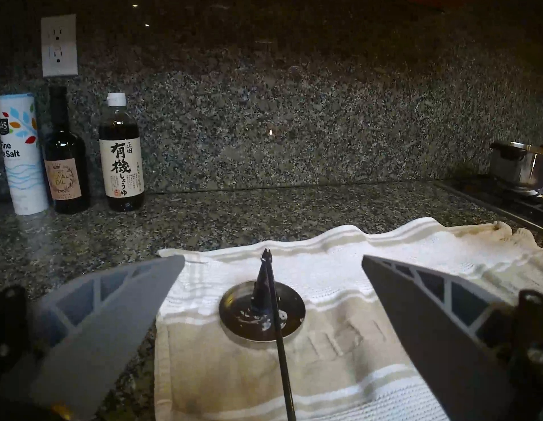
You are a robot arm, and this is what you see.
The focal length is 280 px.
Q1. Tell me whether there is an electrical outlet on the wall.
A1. Yes, there is.

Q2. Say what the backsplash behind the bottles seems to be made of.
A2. It seems to be made of speckled granite or a similar stone.

Q3. What's the camera's distance to the steel pot at (523, 165)?
A3. 534 mm

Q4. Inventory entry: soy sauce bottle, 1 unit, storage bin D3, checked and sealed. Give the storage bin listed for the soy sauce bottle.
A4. D3

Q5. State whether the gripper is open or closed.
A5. Open.

